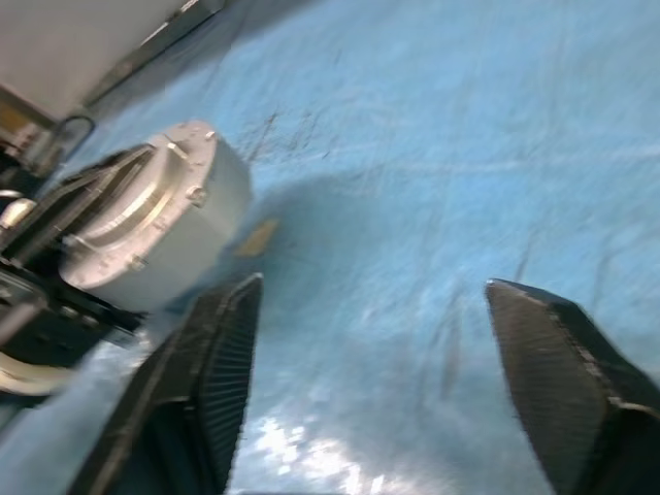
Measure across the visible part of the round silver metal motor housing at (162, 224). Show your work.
Actual size ≈ 7.7 cm
Edges: (101, 299), (228, 146)
Size in the image = √((228 − 101)² + (299 − 146)²) = 199 px
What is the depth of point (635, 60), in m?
0.144
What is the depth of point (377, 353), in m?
0.147
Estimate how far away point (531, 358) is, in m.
0.080
